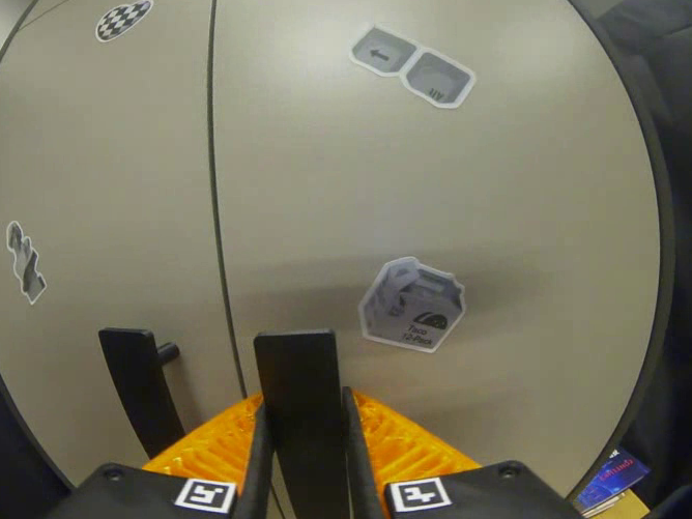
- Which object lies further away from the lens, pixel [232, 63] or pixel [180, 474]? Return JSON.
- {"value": "pixel [232, 63]"}
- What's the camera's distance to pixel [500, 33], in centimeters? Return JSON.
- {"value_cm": 13}
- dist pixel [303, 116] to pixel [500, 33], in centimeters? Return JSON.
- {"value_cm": 13}
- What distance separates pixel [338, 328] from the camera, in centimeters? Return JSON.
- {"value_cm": 15}
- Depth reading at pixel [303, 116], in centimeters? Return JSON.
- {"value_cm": 14}
